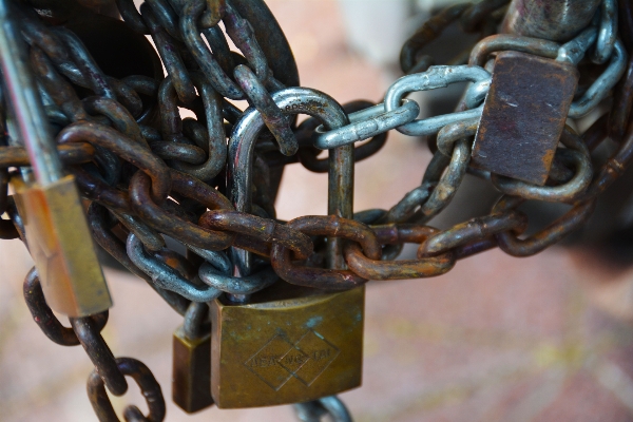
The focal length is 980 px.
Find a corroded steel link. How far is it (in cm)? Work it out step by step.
Pixel: (121, 152)
Opposite edges: (70, 125), (170, 181)
Apparent span = sqrt((170 - 70)^2 + (181 - 125)^2) = 115 px
True span ≈ 3.4 cm
Distance = focal length * true span / apparent span = 980 * 3.4 / 115 = 29.0 cm
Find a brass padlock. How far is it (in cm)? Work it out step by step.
Pixel: (283, 312)
Opposite edges: (276, 404), (299, 88)
Apparent span = sqrt((299 - 276)^2 + (404 - 88)^2) = 317 px
True span ≈ 11.6 cm
Distance = focal length * true span / apparent span = 980 * 11.6 / 317 = 35.9 cm
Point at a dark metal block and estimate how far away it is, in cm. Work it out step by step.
Pixel: (523, 116)
Opposite edges: (505, 175), (541, 57)
Apparent span = sqrt((541 - 505)^2 + (175 - 57)^2) = 123 px
True span ≈ 4.0 cm
Distance = focal length * true span / apparent span = 980 * 4.0 / 123 = 31.9 cm
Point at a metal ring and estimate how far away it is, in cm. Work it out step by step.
Pixel: (366, 125)
Opposite edges: (313, 142), (419, 107)
Apparent span = sqrt((419 - 313)^2 + (142 - 107)^2) = 112 px
True span ≈ 3.6 cm
Distance = focal length * true span / apparent span = 980 * 3.6 / 112 = 31.5 cm
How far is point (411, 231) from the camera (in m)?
0.34
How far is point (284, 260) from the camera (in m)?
0.32
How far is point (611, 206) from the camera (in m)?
0.47
